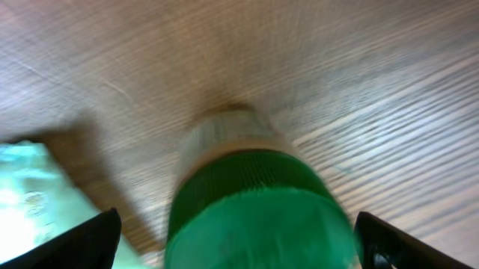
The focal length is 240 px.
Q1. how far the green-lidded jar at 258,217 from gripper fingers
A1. 2.7 centimetres

